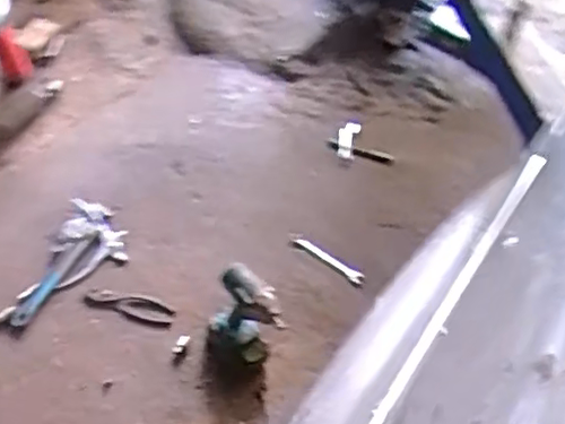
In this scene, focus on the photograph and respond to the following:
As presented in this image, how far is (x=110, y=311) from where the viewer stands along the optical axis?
167.7cm

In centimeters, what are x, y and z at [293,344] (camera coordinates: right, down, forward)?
(2.5, 30.9, 169.3)

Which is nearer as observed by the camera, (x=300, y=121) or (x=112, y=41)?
(x=300, y=121)

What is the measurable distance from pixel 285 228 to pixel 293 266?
4.53 inches

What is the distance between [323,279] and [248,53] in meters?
0.881

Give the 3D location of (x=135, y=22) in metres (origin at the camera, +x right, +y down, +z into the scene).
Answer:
(-0.541, -0.694, 2.680)

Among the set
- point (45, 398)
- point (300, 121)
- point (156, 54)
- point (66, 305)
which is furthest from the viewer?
point (156, 54)

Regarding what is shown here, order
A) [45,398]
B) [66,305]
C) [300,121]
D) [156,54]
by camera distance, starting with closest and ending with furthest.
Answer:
[45,398], [66,305], [300,121], [156,54]

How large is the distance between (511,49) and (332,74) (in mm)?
775

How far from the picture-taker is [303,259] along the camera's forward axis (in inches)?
72.84

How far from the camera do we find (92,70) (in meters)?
2.403

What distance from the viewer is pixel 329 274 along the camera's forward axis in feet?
6.060

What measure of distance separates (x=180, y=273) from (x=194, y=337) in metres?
0.188

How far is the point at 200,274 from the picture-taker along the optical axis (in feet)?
5.777

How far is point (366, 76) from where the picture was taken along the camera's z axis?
224.5cm

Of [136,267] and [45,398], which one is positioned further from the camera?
[136,267]

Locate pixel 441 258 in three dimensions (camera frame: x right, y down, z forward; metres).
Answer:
(0.116, 0.034, 0.544)

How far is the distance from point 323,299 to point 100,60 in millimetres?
1156

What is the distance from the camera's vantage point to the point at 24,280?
1673mm

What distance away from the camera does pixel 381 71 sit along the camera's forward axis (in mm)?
2246

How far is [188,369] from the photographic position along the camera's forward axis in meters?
1.576

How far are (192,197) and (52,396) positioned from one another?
2.190 ft

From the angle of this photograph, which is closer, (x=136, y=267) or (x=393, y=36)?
(x=136, y=267)
